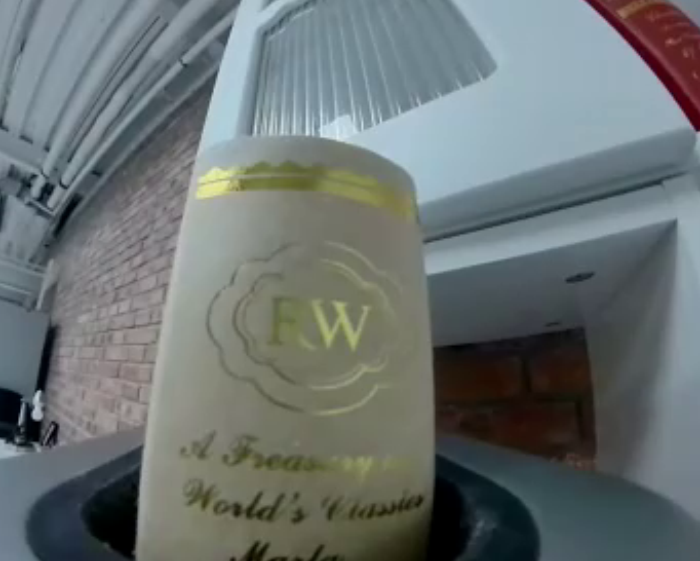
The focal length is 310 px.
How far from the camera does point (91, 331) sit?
107.3cm

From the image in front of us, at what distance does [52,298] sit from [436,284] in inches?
112.83

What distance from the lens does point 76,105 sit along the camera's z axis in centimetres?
112.3

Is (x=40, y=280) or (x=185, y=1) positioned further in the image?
(x=40, y=280)

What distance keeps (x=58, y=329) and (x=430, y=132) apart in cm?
228.1

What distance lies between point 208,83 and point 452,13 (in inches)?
58.64

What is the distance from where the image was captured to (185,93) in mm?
1316

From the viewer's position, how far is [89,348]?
3.438 feet

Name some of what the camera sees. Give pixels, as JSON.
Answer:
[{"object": "red book", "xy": [639, 19]}]

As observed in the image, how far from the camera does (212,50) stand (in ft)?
3.768

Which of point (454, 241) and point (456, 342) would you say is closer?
point (454, 241)

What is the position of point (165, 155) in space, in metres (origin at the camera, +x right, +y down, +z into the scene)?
(-0.832, -0.580, 1.185)

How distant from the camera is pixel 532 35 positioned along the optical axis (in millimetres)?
119

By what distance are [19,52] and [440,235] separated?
2536 mm

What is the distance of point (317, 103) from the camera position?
0.661 feet

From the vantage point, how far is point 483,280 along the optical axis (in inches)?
5.75

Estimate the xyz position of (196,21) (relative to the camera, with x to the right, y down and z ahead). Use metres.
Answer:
(-0.586, -1.079, 0.927)

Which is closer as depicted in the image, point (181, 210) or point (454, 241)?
point (454, 241)
